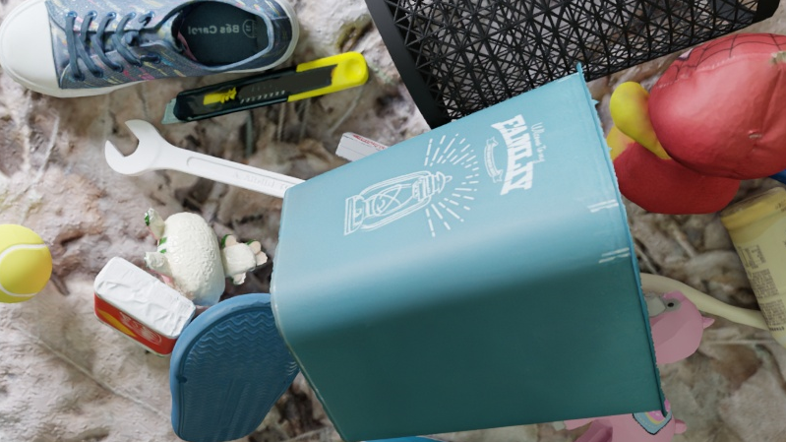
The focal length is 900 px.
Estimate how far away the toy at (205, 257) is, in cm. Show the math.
Endpoints: (147, 210), (264, 264)
Actual size ≈ 10.7 cm
Size in pixels = √((264 − 147)² + (264 − 210)²) = 129 px
Distance = focal length × actual size / size in pixels = 900 × 10.7 / 129 = 74.7 cm
